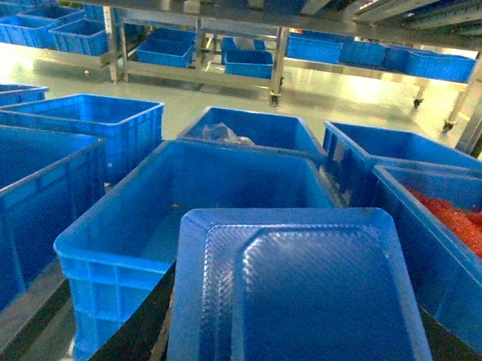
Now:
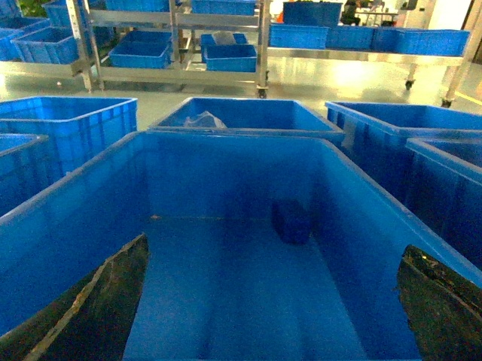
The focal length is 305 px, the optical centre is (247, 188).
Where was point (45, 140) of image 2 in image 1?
[103, 142]
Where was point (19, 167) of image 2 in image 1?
[88, 161]
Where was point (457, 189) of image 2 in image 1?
[396, 207]
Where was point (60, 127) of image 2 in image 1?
[108, 129]
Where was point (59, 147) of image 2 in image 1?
[105, 143]
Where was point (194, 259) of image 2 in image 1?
hidden
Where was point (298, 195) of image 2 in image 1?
[286, 200]
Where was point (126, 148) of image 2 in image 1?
[162, 154]
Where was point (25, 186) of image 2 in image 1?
[89, 174]
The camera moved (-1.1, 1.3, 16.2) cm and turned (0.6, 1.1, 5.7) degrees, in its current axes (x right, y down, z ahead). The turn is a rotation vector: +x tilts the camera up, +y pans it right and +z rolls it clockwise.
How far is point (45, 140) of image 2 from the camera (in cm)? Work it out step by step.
Match in image 1: (103, 142)
Lens distortion: small
Without the rotation = (103, 142) rotated by (-0.6, -1.1, -5.7) degrees = (92, 160)
Disparity in x = 92 - 45 = 47 px
Pixels from centre = 92 - 247 = -155 px
Depth = (focal length · move right - pixels from centre · move ahead) / disparity = (305 · (-1.1) - (-155) · 16.2) / 47 = (-335.5 - (-2511)) / 47 = 2175.5 / 47 = 46.3 cm
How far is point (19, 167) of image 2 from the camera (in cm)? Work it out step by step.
Match in image 1: (88, 161)
Lens distortion: small
Without the rotation = (88, 161) rotated by (-0.6, -1.1, -5.7) degrees = (79, 180)
Disparity in x = 79 - 19 = 60 px
Pixels from centre = 79 - 247 = -168 px
Depth = (focal length · move right - pixels from centre · move ahead) / disparity = (305 · (-1.1) - (-168) · 16.2) / 60 = (-335.5 - (-2721.6)) / 60 = 2386.1 / 60 = 39.8 cm
